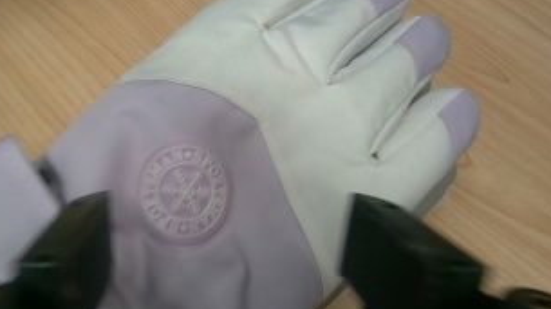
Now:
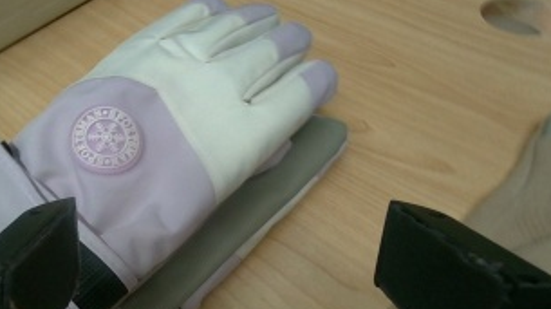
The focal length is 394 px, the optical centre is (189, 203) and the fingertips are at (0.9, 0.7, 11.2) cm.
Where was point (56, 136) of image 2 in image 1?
[119, 178]
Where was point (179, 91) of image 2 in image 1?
[288, 128]
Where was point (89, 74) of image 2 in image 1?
[159, 65]
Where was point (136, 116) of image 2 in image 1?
[226, 159]
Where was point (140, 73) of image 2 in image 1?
[236, 88]
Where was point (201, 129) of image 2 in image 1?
[312, 193]
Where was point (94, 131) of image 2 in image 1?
[171, 181]
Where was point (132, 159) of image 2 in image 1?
[215, 223]
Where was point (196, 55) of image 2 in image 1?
[314, 68]
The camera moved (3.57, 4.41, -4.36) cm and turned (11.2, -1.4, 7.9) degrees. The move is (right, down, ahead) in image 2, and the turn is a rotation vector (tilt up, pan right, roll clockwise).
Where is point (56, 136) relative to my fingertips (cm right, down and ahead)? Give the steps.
Match in image 1: (119, 178)
Lens distortion: small
Without the rotation = (119, 178) rotated by (-11.2, 1.4, -7.9) degrees = (131, 264)
Disparity in y = 264 - 136 = 128 px
Pixels from centre = 264 - 203 = 61 px
Depth = (focal length * move down - pixels from centre * move ahead) / disparity = (394 * 4.41 - 61 * (-4.36)) / 128 = (1737.54 - (-265.96)) / 128 = 2003.5 / 128 = 15.7 cm
Right of the camera = (x - centre x) * depth / focal length = (56 - 189) * 15.7 / 394 = -5.3 cm
Down from the camera = (y - centre y) * depth / focal length = (136 - 203) * 15.7 / 394 = -2.7 cm
Offset = (right, down, depth) - fingertips = (-5.3, -2.7, 15.7) - (0.9, 0.7, 11.2) = (-6.2, -3.4, 4.5) cm
Between the fingers? no
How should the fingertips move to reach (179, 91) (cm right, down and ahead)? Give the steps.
Match in image 1: (288, 128)
Lens distortion: small
Without the rotation = (288, 128) rotated by (-11.2, 1.4, -7.9) degrees = (290, 192)
Disparity in x = 290 - 179 = 111 px
Pixels from centre = 290 - 189 = 101 px
Depth = (focal length * move right - pixels from centre * move ahead) / disparity = (394 * 3.57 - 101 * (-4.36)) / 111 = (1406.58 - (-440.36)) / 111 = 1846.94 / 111 = 16.6 cm
Right of the camera = (x - centre x) * depth / focal length = (179 - 189) * 16.6 / 394 = -0.4 cm
Down from the camera = (y - centre y) * depth / focal length = (91 - 203) * 16.6 / 394 = -4.7 cm
Offset = (right, down, depth) - fingertips = (-0.4, -4.7, 16.6) - (0.9, 0.7, 11.2) = (-1.3, -5.4, 5.4) cm
Between the fingers? no
